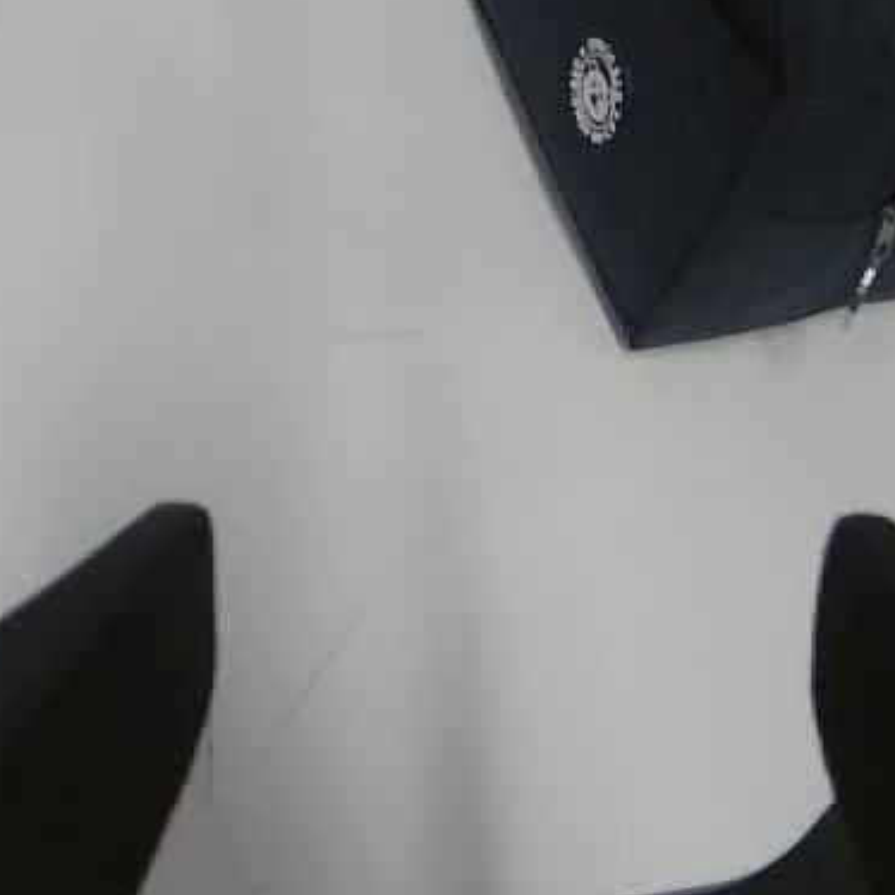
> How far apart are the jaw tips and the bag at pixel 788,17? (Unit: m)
0.111 m
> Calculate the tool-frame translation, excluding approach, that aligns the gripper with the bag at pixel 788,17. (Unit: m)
right: 0.043 m; up: 0.045 m
